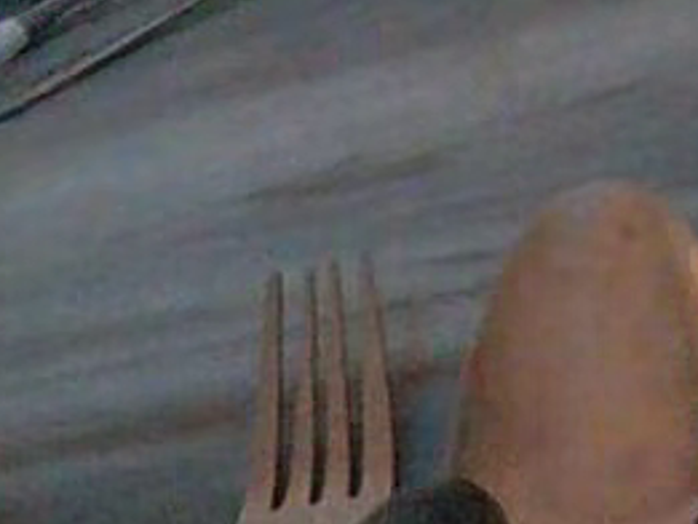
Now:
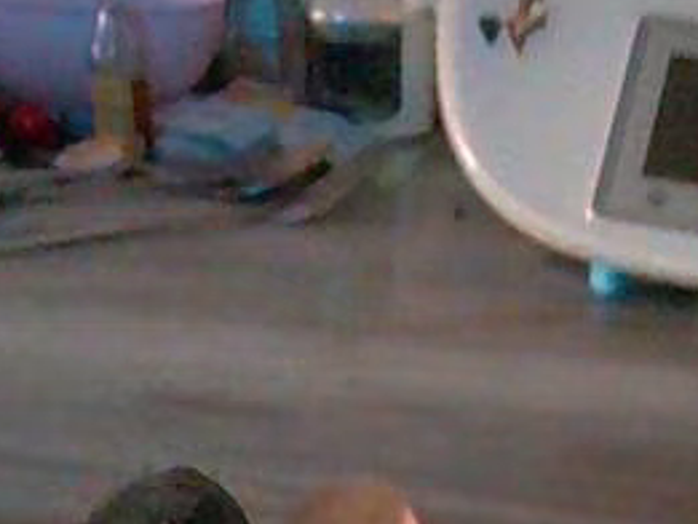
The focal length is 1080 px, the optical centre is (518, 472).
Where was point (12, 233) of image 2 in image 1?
[54, 67]
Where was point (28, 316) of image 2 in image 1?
[96, 154]
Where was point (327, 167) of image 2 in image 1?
out of view
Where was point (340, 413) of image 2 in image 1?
[510, 134]
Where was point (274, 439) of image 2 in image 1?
[436, 197]
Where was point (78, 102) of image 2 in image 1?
out of view
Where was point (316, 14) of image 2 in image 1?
out of view
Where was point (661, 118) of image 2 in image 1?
out of view
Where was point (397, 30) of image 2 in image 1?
out of view
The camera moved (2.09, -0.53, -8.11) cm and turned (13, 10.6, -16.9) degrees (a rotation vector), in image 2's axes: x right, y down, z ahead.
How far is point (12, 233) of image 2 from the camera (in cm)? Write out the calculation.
Match in image 1: (54, 67)
Lens distortion: small
Corrected for the turn = (54, 67) rotated by (-13, -10.6, 16.9) degrees = (-47, 157)
Shift in y = 157 - 233 = -76 px
Pixels from centre = 157 - 472 = -315 px
Depth = (focal length * move down - pixels from centre * move ahead) / shift = (1080 * (-0.53) - (-315) * (-8.11)) / (-76) = (-572.4 - 2554.65) / (-76) = -3127.05 / (-76) = 41.1 cm
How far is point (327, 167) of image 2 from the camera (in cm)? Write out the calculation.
Match in image 1: out of view, so can't triangulate
Depth: about 50.5 cm
